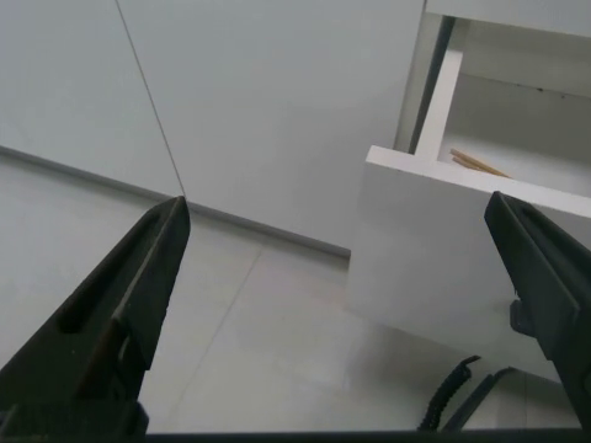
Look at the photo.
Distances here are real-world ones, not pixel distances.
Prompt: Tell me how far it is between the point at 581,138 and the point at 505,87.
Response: About 13.8 centimetres.

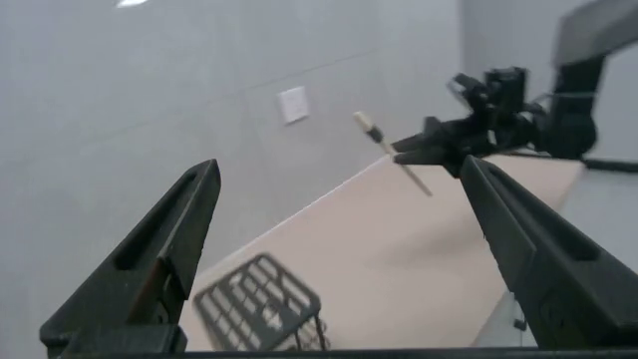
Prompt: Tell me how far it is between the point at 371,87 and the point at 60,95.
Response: About 90.0 centimetres.

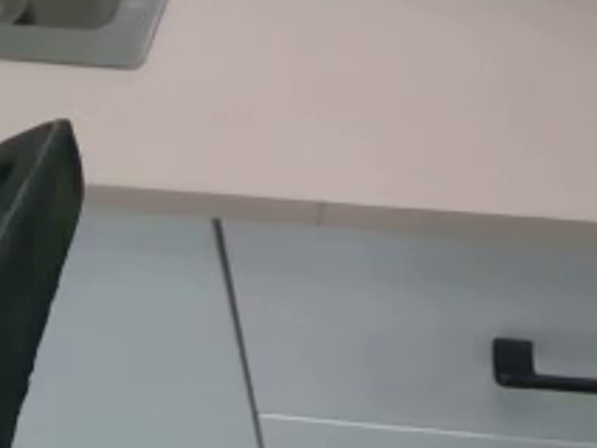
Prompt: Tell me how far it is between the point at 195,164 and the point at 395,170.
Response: About 8.3 centimetres.

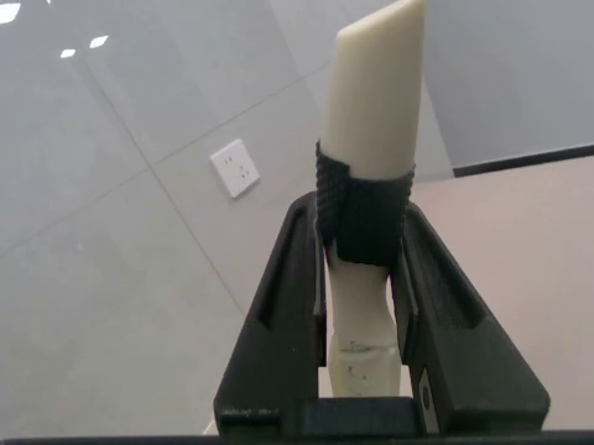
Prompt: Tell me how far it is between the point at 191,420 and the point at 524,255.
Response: About 65.8 centimetres.

